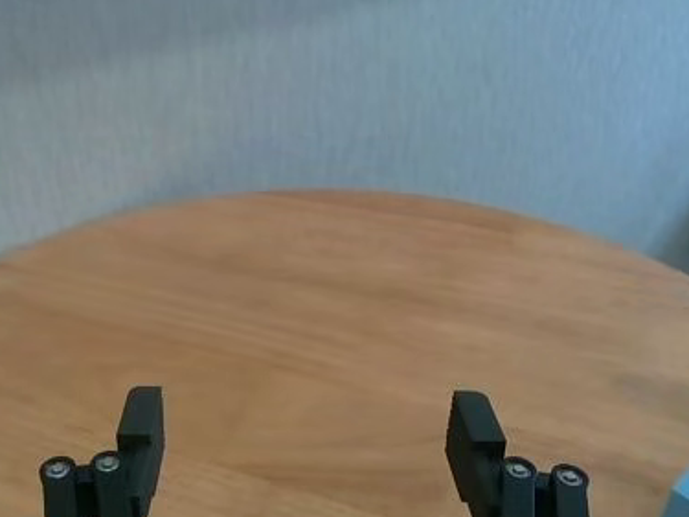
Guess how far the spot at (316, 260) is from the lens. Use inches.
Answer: 19.8in
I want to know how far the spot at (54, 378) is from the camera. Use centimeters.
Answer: 39.2cm
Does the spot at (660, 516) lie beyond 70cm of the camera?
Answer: No
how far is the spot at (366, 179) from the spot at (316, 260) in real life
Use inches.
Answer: 10.8in
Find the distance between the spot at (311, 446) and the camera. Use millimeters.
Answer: 359mm
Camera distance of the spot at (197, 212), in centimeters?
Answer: 55.7cm
